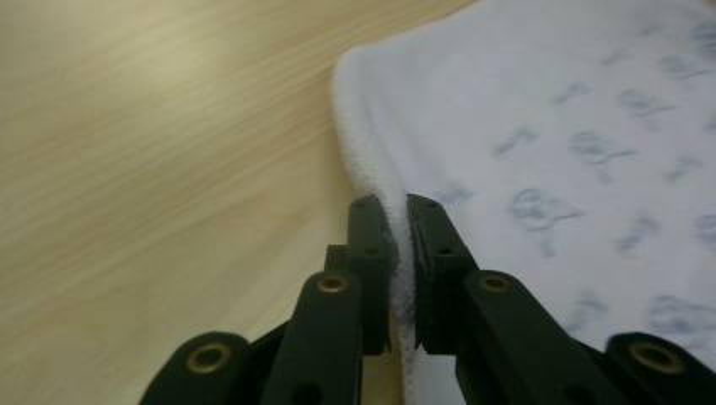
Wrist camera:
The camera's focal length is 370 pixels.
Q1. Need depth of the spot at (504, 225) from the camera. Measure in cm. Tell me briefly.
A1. 14.2 centimetres.

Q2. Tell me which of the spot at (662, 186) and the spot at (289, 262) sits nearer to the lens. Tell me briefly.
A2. The spot at (289, 262).

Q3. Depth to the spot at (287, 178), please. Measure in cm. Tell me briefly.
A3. Approximately 15.0 centimetres.

